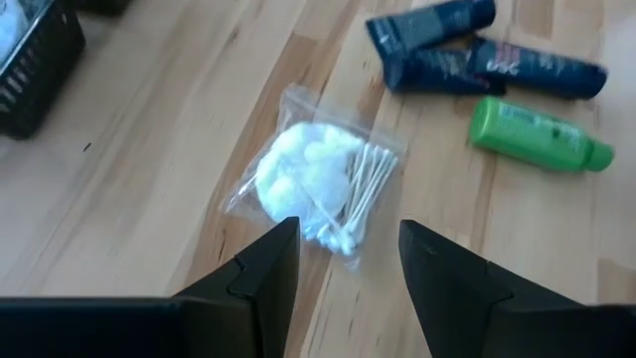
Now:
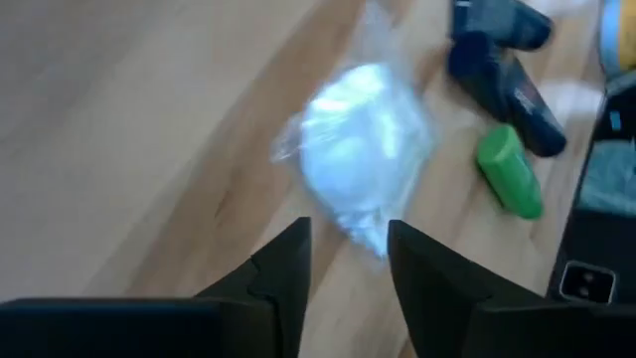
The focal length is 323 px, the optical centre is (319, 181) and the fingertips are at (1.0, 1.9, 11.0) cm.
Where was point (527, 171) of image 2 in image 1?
[542, 127]
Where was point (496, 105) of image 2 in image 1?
[469, 87]
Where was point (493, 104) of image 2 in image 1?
[464, 88]
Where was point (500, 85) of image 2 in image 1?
[455, 71]
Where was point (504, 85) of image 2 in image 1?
[466, 67]
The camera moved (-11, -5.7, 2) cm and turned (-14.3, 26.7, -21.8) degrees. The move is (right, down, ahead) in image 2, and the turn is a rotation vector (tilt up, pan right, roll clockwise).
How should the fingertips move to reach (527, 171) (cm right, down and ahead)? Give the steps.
Same point in image 1: (542, 127)
Lens distortion: small
Corrected for the turn = (542, 127) rotated by (14.3, -26.7, 21.8) degrees = (388, 109)
Parallax in x = 388 - 527 = -139 px
Pixels from centre = 388 - 319 = 69 px
Depth = (focal length · move right - pixels from centre · move ahead) / parallax = (323 · (-11) - 69 · 2) / (-139) = (-3553 - 138) / (-139) = -3691 / (-139) = 26.6 cm
Right of the camera = (x - centre x) · depth / focal length = (527 - 319) · 26.6 / 323 = 17.1 cm
Down from the camera = (y - centre y) · depth / focal length = (171 - 181) · 26.6 / 323 = -0.8 cm
From the fingertips = (right, down, depth) - fingertips = (17.1, -0.8, 26.6) - (1.0, 1.9, 11.0) = (16.1, -2.7, 15.6) cm
Between the fingers? no
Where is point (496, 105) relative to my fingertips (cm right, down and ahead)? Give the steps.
Same point in image 1: (469, 87)
Lens distortion: small
Corrected for the turn = (469, 87) rotated by (14.3, -26.7, 21.8) degrees = (354, 45)
Parallax in x = 354 - 496 = -142 px
Pixels from centre = 354 - 319 = 35 px
Depth = (focal length · move right - pixels from centre · move ahead) / parallax = (323 · (-11) - 35 · 2) / (-142) = (-3553 - 70) / (-142) = -3623 / (-142) = 25.5 cm
Right of the camera = (x - centre x) · depth / focal length = (496 - 319) · 25.5 / 323 = 14.0 cm
Down from the camera = (y - centre y) · depth / focal length = (105 - 181) · 25.5 / 323 = -6.0 cm
From the fingertips = (right, down, depth) - fingertips = (14.0, -6.0, 25.5) - (1.0, 1.9, 11.0) = (13.0, -7.9, 14.5) cm
Between the fingers? no
